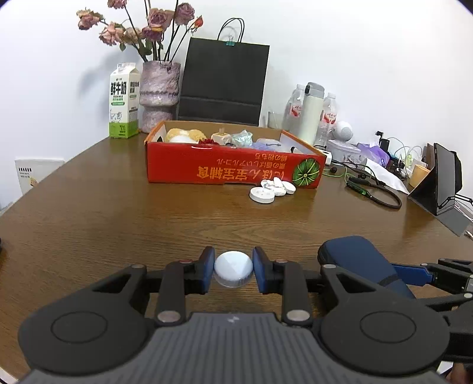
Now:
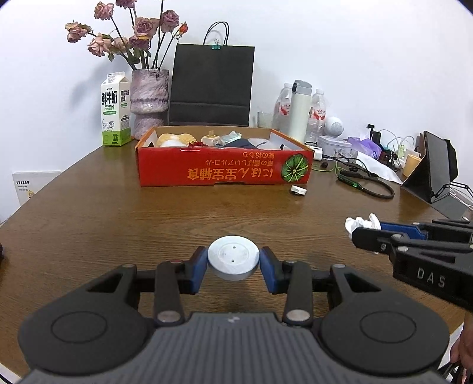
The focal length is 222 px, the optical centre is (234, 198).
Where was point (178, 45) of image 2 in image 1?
[192, 39]
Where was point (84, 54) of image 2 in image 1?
[95, 42]
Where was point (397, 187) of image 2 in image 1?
[404, 197]
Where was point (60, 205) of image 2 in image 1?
[63, 197]
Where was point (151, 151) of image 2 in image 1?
[162, 147]
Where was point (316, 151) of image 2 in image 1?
[327, 155]
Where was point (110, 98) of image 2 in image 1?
[119, 89]
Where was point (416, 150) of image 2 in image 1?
[423, 160]
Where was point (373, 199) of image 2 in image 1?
[381, 208]
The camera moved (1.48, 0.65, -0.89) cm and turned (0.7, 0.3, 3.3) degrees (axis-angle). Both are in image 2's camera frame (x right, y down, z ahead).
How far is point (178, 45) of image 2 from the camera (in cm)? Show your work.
Same point in image 1: (192, 39)
Lens distortion: too large to triangulate
Depth ~ 56.2 cm
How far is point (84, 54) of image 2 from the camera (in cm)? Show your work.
Same point in image 1: (95, 42)
Lens distortion: too large to triangulate
Depth ~ 58.9 cm
